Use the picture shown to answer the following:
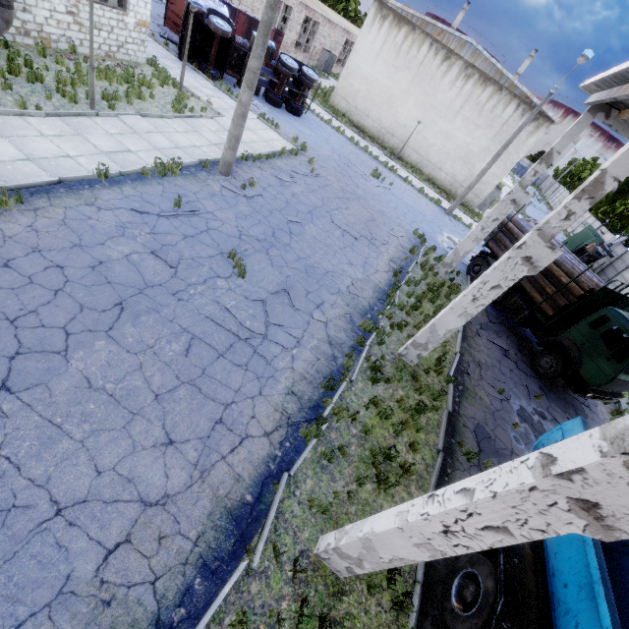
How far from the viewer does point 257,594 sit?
15.4 ft

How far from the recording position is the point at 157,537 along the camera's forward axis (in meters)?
4.56

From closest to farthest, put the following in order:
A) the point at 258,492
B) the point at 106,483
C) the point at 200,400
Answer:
the point at 106,483
the point at 258,492
the point at 200,400

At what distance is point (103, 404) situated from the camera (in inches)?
211

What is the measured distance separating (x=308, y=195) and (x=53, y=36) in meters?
11.6

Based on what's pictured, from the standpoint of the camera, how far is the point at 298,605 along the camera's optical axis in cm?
482

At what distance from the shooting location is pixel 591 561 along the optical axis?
4188 millimetres

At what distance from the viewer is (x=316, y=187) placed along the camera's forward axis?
15.8 metres

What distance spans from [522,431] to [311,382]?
25.6ft

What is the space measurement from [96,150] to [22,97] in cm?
223

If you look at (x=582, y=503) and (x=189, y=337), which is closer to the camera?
(x=582, y=503)

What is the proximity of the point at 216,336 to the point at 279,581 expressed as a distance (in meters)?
4.69

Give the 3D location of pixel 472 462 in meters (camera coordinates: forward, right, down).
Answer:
(8.43, 4.23, 3.96)

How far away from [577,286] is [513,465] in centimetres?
1303

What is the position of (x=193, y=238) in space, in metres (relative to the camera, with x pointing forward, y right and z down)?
(9.11, -3.52, -2.21)

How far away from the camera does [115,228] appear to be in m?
8.02

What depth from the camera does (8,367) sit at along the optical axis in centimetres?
509

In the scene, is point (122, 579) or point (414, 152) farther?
point (414, 152)

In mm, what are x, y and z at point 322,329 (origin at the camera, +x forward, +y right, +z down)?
(9117, 242, 442)

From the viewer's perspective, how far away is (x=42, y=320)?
5.79 meters

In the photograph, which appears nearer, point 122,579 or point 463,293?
point 122,579

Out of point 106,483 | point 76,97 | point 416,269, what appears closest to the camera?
point 106,483

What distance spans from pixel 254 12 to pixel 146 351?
120 ft
